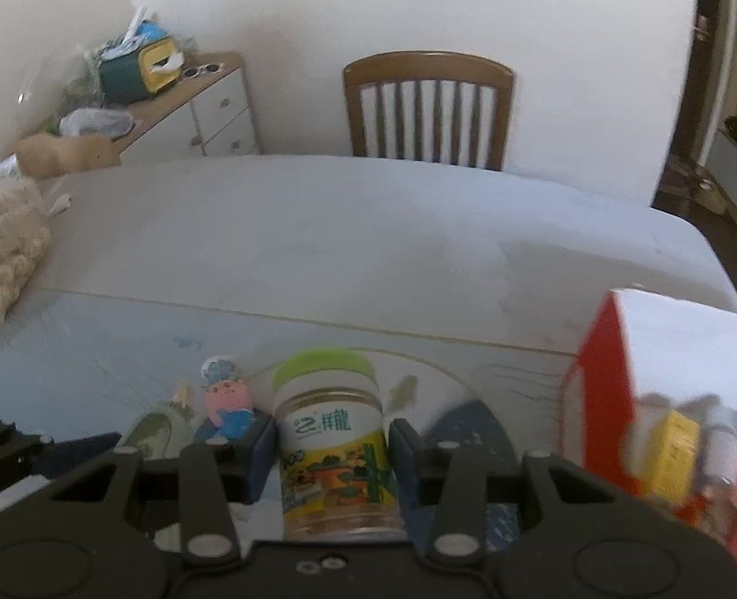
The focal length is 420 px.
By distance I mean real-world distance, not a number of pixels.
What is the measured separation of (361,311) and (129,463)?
29.7cm

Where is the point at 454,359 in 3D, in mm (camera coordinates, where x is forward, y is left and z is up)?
(328, -69, -47)

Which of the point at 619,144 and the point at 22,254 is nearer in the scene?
the point at 22,254

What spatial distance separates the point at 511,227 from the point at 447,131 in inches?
30.88

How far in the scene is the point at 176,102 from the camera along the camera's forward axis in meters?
0.830

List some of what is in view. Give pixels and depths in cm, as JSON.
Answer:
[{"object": "green-lidded jar", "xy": [330, 439], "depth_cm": 12.4}]

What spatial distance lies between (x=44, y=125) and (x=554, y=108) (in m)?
1.288

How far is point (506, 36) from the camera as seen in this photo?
2.925 ft

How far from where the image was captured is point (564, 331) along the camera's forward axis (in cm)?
34.2

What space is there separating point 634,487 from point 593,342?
11.6 cm

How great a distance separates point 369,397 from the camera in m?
0.139

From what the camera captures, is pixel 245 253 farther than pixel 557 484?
Yes

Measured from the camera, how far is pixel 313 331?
0.353m

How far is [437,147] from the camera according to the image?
3.786ft

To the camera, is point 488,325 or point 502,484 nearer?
point 502,484

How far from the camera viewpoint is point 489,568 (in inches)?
2.01

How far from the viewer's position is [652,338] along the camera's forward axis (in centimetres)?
23.9

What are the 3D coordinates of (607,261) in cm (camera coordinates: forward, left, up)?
(40.5, -26.4, 4.6)
